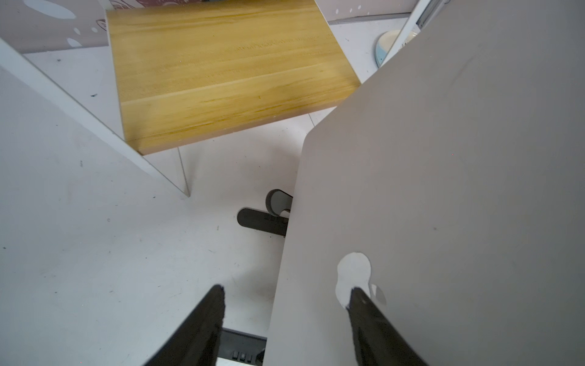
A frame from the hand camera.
Out of the point at (191, 351) and the point at (288, 161), closest to the camera is the point at (191, 351).
The actual distance between the point at (166, 243) and the point at (253, 111) is close to 248 mm.
The depth at the point at (385, 195) is 121 mm.
The distance of the point at (385, 195) from the point at (191, 351) is about 112 mm.
In the comparison between the point at (46, 120) and the point at (253, 111), the closer to the camera is the point at (253, 111).
The depth at the point at (166, 243) is 328 mm.
The distance from the camera to the point at (227, 199) is 366 mm.
